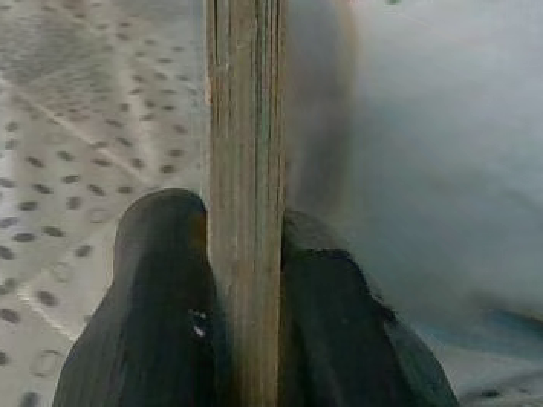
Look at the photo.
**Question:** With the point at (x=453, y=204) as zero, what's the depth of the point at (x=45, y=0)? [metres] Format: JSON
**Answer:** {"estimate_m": 0.163}

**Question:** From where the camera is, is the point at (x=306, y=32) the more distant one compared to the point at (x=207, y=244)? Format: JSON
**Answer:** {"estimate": true}

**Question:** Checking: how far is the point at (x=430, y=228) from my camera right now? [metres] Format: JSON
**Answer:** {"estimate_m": 0.254}

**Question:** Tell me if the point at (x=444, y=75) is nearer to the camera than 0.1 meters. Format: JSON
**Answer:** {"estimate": false}

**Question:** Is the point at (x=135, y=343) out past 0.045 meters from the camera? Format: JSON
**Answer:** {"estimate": true}

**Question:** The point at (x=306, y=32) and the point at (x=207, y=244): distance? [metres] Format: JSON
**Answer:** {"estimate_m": 0.252}

